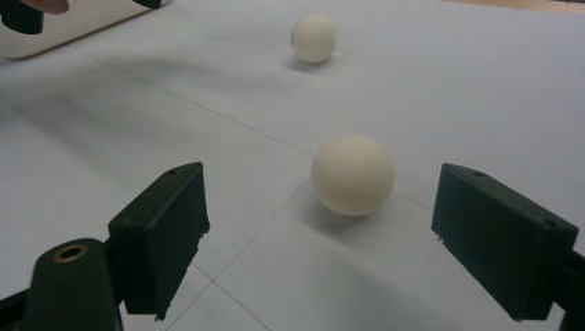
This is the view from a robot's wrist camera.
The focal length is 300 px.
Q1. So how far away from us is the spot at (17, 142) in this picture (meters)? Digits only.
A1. 0.230

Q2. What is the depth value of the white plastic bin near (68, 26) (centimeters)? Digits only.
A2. 35.6

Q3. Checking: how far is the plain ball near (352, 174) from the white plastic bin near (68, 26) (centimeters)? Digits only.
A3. 40.8

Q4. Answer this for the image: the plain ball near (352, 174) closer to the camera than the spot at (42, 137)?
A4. yes

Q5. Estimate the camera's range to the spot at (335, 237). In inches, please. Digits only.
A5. 5.8

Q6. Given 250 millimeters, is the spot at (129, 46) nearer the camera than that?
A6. no

